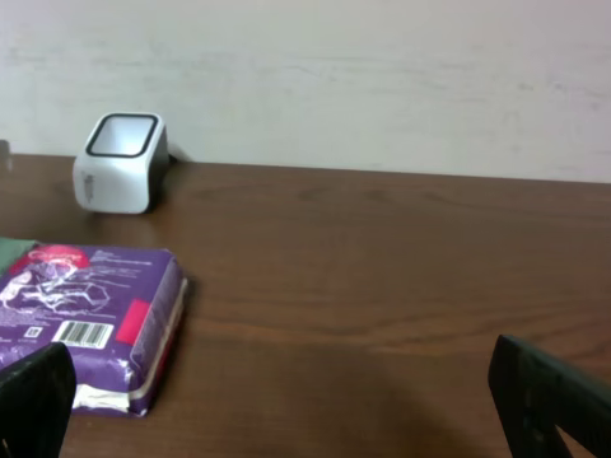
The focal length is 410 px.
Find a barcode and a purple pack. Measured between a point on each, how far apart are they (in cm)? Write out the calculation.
Barcode: pixel (82, 335), depth ≈ 24.2 cm
Purple pack: pixel (91, 298), depth ≈ 26.8 cm
Gap in the image plane ≈ 1.8 cm
Depth gap = 26.8 - 24.2 = 2.6 cm
Total distance = √(gap in the image plane² + depth gap²) = √(1.8² + 2.6²) = 3.2 cm
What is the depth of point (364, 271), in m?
0.39
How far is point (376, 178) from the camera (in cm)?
56.4
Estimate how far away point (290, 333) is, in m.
0.32
